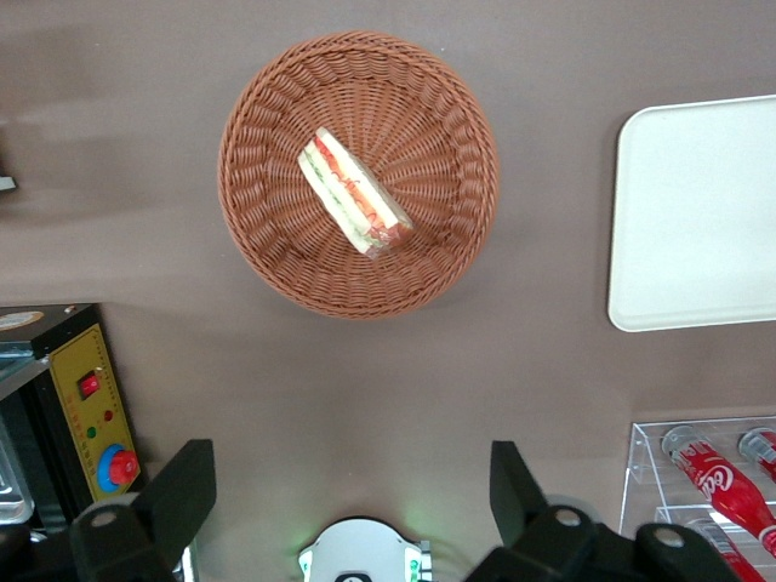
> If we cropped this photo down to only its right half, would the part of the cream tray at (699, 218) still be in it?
Yes.
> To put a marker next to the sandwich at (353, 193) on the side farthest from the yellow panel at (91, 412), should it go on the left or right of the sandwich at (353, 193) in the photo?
Right.
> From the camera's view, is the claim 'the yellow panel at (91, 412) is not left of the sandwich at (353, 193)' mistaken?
Yes.
